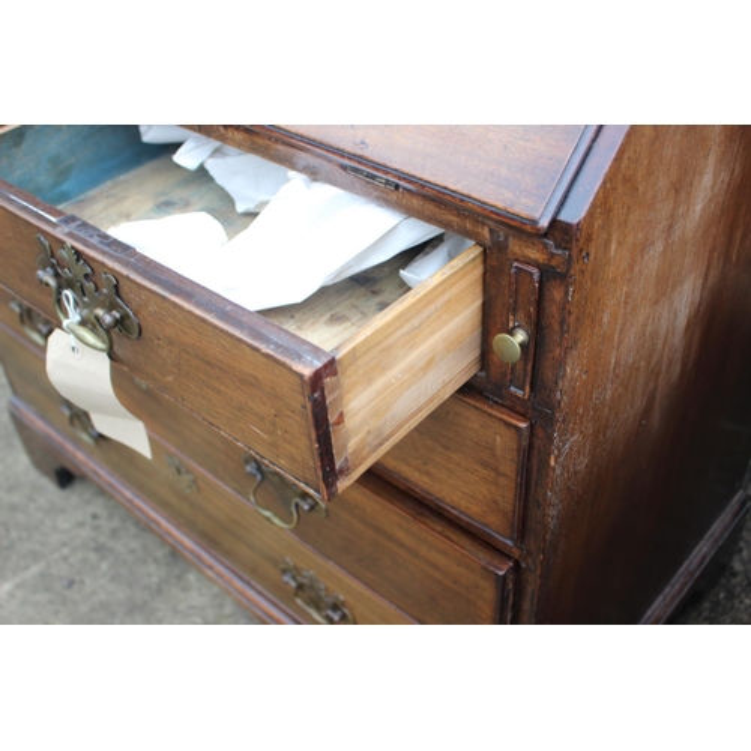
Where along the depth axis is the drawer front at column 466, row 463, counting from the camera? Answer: about 1.53 m
